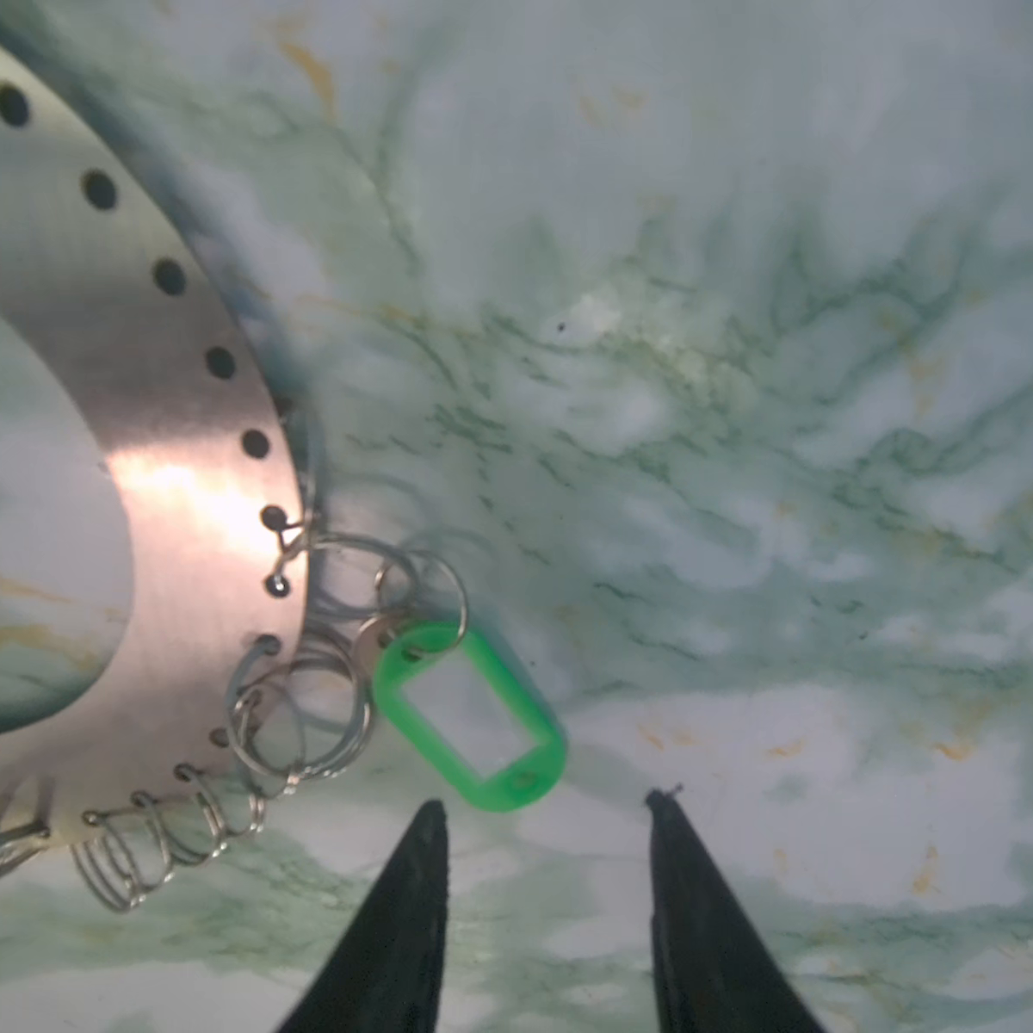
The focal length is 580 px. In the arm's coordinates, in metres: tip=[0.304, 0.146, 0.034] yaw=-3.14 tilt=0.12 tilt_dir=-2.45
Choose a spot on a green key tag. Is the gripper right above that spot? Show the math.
Green key tag: pixel (437, 690)
Going straight down, the gripper lands at: (523, 722)
Gap right in the picture ≈ -0.017 m
Gap up in the picture ≈ 0.008 m
Picture right, in the arm's axes = (cos(yaw), sin(yaw)) = (cos(-3.14), sin(-3.14)) = (-1.000, -0.002)
Picture up, in the arm's axes = (-sin(yaw), cos(yaw)) = (0.002, -1.000)
Move = gap right · picture right + gap up · picture up = -0.017 · (-1.000, -0.002) + 0.008 · (0.002, -1.000) = (0.017, -0.008) m
Goal = tip + move = (0.304, 0.146) + (0.017, -0.008) = (0.321, 0.138) m
Distance to move = √(0.017² + (-0.008)²) = 0.019 m
Lined up (within 0.02 m)? 0.019 < 0.02, so yes
